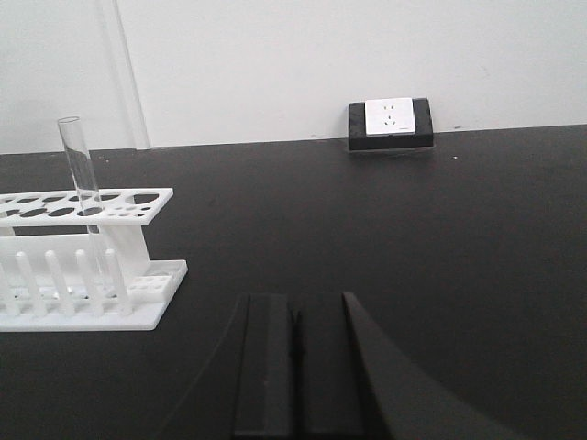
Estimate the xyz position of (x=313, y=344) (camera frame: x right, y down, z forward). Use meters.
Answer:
(0.004, 0.028, 0.093)

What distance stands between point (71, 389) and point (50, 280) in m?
0.134

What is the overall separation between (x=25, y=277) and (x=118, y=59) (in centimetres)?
60.3

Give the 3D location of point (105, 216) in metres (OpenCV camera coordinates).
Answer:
(-0.165, 0.009, 0.398)

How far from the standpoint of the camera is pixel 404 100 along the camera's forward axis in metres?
0.838

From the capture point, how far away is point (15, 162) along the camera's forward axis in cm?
94.6

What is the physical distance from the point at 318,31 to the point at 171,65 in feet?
0.952

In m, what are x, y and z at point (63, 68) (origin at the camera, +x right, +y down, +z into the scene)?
(-0.458, -0.276, 0.909)

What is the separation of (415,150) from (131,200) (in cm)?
51.4

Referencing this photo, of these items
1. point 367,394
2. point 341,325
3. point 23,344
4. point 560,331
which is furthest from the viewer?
point 23,344

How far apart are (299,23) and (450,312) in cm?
62.2

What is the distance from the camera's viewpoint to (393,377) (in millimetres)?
78

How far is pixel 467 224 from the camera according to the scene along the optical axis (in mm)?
527

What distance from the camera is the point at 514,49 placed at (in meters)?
0.802

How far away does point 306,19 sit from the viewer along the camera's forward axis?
0.820 m

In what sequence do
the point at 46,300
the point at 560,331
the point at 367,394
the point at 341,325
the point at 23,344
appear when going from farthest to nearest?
1. the point at 46,300
2. the point at 23,344
3. the point at 560,331
4. the point at 341,325
5. the point at 367,394

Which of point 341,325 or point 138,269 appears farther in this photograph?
point 138,269

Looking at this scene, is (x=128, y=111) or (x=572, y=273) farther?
(x=128, y=111)

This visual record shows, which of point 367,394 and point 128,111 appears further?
point 128,111

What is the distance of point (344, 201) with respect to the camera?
61.9cm

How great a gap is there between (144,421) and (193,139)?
0.705m

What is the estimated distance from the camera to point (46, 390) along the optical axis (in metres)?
0.342

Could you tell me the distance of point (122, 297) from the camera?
0.401 meters
